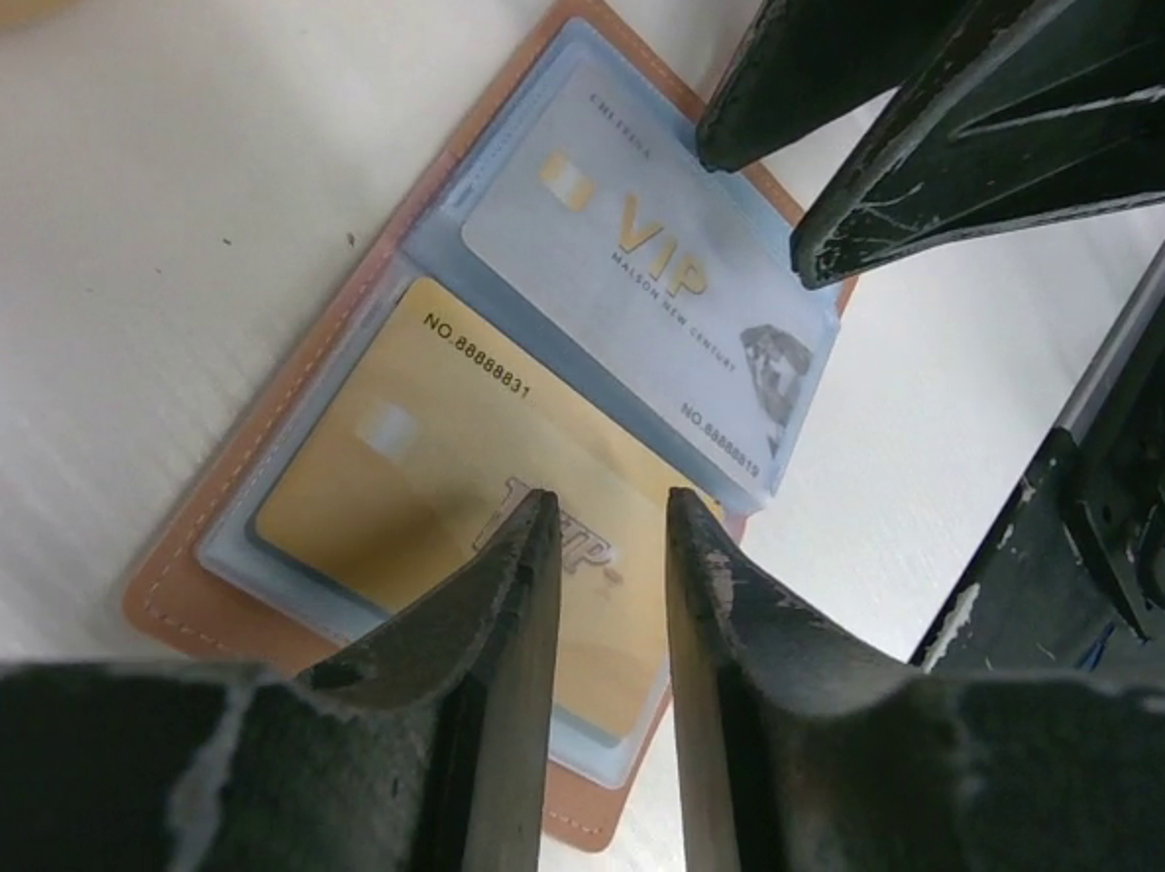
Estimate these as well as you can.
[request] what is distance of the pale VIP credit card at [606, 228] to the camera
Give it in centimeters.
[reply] 18.1 centimeters
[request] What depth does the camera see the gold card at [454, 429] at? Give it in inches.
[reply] 6.1 inches
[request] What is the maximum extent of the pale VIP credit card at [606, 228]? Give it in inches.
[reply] 3.5 inches
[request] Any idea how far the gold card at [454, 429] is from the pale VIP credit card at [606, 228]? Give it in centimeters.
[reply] 5.6 centimeters
